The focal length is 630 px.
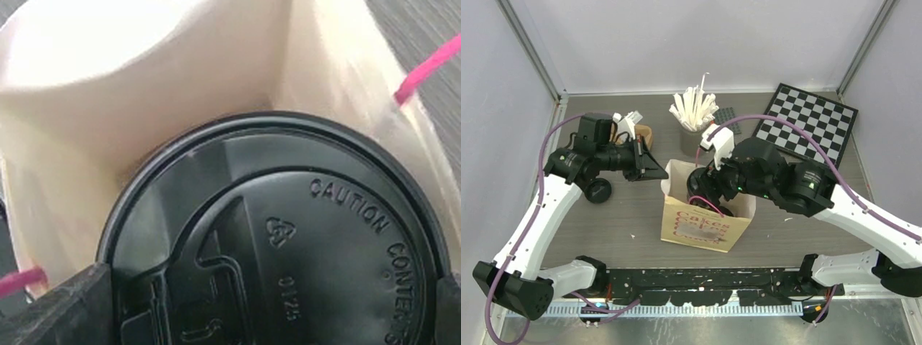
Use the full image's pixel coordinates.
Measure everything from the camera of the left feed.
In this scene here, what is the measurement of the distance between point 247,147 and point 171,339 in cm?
4.6

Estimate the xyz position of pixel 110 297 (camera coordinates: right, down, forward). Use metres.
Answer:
(-0.026, 0.028, 0.141)

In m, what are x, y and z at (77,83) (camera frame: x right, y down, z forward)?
(-0.044, -0.026, 0.191)

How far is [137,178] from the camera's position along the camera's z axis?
145mm

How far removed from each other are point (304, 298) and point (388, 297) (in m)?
0.019

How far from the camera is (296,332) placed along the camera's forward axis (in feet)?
0.463

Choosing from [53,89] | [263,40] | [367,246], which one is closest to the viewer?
[367,246]

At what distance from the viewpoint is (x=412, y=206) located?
143 mm

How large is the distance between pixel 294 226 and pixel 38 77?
0.294 feet

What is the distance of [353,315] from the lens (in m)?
0.140

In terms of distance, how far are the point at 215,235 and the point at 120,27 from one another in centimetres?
8.1

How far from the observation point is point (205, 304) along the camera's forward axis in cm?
14.2

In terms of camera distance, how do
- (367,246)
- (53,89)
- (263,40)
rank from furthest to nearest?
(263,40)
(53,89)
(367,246)

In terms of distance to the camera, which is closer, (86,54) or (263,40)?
(86,54)

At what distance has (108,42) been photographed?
0.192 metres

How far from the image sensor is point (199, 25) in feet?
0.656

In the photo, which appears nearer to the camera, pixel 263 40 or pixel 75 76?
pixel 75 76

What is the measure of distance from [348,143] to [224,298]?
4.5 cm

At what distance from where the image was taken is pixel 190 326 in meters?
0.141

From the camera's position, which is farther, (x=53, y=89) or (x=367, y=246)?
(x=53, y=89)

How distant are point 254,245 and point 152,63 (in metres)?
0.083

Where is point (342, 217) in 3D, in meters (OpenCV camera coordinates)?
(0.025, 0.010, 0.141)

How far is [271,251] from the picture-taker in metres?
0.142
